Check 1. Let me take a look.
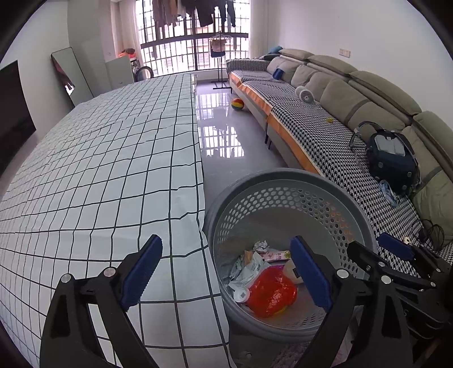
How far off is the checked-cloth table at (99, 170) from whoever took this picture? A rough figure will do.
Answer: 26 centimetres
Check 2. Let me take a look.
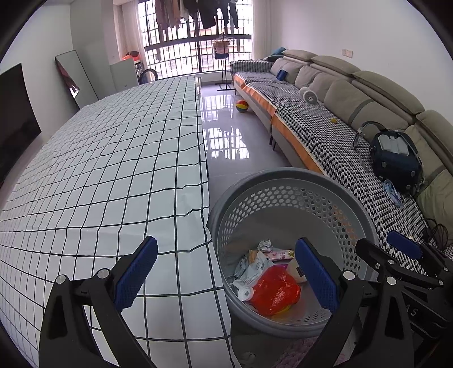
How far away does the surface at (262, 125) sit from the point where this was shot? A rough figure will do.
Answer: 185 centimetres
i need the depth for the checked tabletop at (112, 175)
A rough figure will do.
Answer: 26 centimetres
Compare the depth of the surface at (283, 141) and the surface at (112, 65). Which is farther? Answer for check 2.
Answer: the surface at (112, 65)
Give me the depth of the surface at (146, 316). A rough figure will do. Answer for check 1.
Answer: 12 centimetres
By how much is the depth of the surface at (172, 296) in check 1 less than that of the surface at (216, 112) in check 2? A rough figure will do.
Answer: 203 centimetres
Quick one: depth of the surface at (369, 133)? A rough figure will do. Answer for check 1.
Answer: 82 centimetres
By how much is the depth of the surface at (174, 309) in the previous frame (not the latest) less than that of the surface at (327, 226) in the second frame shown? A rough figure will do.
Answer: 17 centimetres
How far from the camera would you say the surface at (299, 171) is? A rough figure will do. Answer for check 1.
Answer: 28 centimetres
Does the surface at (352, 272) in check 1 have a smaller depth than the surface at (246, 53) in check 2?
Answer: yes
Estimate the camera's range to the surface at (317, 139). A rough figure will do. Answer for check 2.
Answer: 81 centimetres
